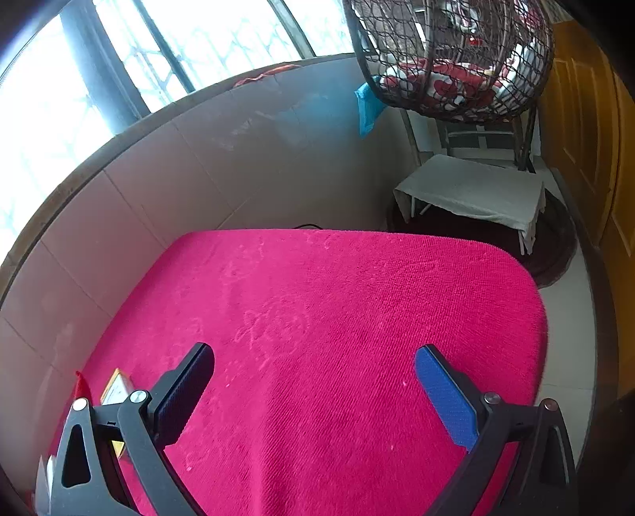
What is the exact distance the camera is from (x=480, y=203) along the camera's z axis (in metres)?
0.67

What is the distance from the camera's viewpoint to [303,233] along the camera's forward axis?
269 millimetres

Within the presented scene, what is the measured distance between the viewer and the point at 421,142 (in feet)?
4.72

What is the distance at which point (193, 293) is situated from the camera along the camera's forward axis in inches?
11.48

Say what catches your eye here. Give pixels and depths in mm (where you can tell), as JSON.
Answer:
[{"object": "wicker hanging chair", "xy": [453, 60]}, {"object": "tiled wall", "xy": [191, 159], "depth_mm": 483}, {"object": "wooden door", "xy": [587, 131]}, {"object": "low cloth-covered stool", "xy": [472, 191], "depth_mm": 731}, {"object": "yellow box", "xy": [117, 391]}]

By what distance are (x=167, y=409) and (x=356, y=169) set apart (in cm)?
109.7

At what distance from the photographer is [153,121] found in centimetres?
41.8

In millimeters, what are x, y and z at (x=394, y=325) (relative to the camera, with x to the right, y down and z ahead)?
(52, 33, 151)

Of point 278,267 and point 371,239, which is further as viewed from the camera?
point 278,267

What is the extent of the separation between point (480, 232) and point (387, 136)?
0.84 metres

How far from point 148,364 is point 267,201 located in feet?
1.81

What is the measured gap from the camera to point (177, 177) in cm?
46.9

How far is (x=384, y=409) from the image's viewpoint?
117 mm

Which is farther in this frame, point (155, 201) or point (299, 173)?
point (299, 173)

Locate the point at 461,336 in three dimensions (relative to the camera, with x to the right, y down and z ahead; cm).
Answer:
(8.8, 3.7, 12.4)

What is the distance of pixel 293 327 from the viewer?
18.6 centimetres

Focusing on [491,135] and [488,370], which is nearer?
[488,370]

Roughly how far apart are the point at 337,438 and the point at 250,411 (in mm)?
67
